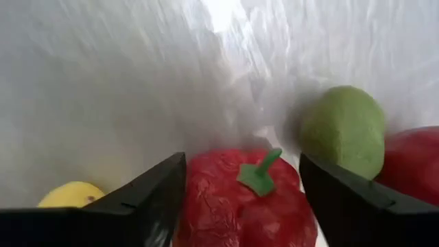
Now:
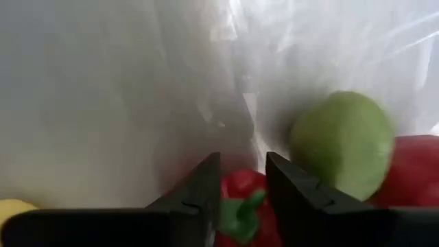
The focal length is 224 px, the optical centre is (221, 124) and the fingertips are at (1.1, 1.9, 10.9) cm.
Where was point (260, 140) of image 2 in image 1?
[275, 138]
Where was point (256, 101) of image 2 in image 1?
[269, 99]
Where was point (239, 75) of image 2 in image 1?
[251, 76]
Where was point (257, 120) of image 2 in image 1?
[271, 118]
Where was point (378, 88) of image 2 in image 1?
[375, 91]
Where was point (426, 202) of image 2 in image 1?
[427, 176]
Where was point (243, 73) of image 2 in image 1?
[254, 76]
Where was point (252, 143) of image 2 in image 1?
[267, 138]
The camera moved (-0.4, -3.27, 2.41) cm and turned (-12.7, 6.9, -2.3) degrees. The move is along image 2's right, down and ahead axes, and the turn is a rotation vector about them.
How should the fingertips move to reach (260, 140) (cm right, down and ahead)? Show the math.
Match in image 1: (275, 138)
Lens distortion: small
Without the rotation = (275, 138) rotated by (12.7, -6.9, 2.3) degrees = (248, 90)
Parallax in y = 90 − 140 = -50 px
Pixels from centre = 90 − 124 = -34 px
Depth = (focal length × move down − pixels from centre × move ahead) ÷ parallax = (224 × (-3.27) − (-34) × 2.41) ÷ (-50) = (-732.48 − (-81.94)) ÷ (-50) = -650.54 ÷ (-50) = 13.0 cm
Right of the camera = (x − centre x) × depth ÷ focal length = (260 − 221) × 13.0 ÷ 224 = 2.3 cm
Down from the camera = (y − centre y) × depth ÷ focal length = (140 − 124) × 13.0 ÷ 224 = 0.9 cm
From the fingertips = (right, down, depth) − fingertips = (2.3, 0.9, 13.0) − (1.1, 1.9, 10.9) = (1.2, -1.0, 2.1) cm
Between the fingers? no
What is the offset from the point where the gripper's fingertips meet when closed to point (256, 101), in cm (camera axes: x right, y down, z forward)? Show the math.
Match in image 1: (269, 99)
Lens distortion: small
Without the rotation = (269, 99) rotated by (12.7, -6.9, 2.3) degrees = (245, 49)
Parallax in y = 49 − 101 = -52 px
Pixels from centre = 49 − 124 = -75 px
Depth = (focal length × move down − pixels from centre × move ahead) ÷ parallax = (224 × (-3.27) − (-75) × 2.41) ÷ (-52) = (-732.48 − (-180.75)) ÷ (-52) = -551.73 ÷ (-52) = 10.6 cm
Right of the camera = (x − centre x) × depth ÷ focal length = (256 − 221) × 10.6 ÷ 224 = 1.7 cm
Down from the camera = (y − centre y) × depth ÷ focal length = (101 − 124) × 10.6 ÷ 224 = -1.1 cm
From the fingertips = (right, down, depth) − fingertips = (1.7, -1.1, 10.6) − (1.1, 1.9, 10.9) = (0.6, -3.0, -0.3) cm
Between the fingers? no
